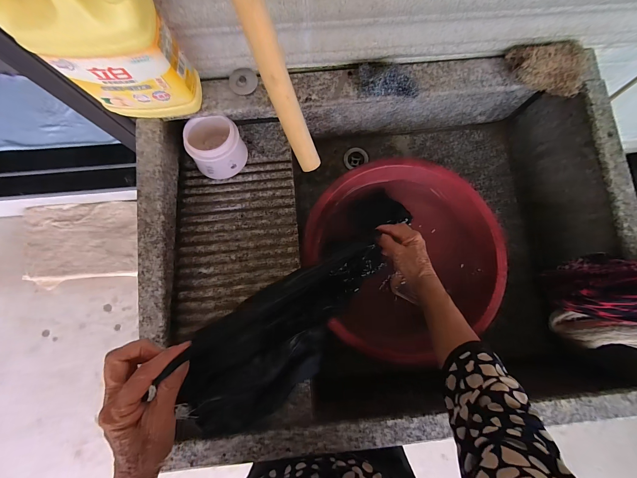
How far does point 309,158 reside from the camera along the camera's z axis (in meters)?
0.30

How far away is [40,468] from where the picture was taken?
3.577ft

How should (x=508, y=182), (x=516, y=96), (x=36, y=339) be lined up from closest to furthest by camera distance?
1. (x=516, y=96)
2. (x=508, y=182)
3. (x=36, y=339)

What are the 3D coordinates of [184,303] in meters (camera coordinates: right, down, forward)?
(-0.229, 0.109, 0.473)

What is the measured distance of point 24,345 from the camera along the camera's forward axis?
43.50 inches

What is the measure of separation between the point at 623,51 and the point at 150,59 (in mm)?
773

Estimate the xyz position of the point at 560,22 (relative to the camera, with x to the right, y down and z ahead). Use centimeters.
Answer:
(36.5, -32.6, 41.8)

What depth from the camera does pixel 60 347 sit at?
3.741 ft

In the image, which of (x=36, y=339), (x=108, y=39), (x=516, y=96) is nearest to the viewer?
(x=108, y=39)

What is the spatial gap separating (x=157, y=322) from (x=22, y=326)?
1.28 meters

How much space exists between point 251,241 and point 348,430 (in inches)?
13.05

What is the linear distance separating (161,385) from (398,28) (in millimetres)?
542

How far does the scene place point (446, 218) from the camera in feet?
1.87

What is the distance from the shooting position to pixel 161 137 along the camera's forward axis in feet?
1.51

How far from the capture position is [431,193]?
0.58m

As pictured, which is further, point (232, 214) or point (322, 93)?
point (232, 214)

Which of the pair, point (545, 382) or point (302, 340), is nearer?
point (302, 340)

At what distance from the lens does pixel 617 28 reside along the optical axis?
43.6cm

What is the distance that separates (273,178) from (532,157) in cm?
56.2

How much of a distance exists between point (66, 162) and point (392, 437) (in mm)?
1317

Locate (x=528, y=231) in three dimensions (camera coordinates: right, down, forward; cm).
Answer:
(48.7, -1.7, 64.2)

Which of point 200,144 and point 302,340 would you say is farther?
point 200,144

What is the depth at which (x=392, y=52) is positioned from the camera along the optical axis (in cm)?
44.8
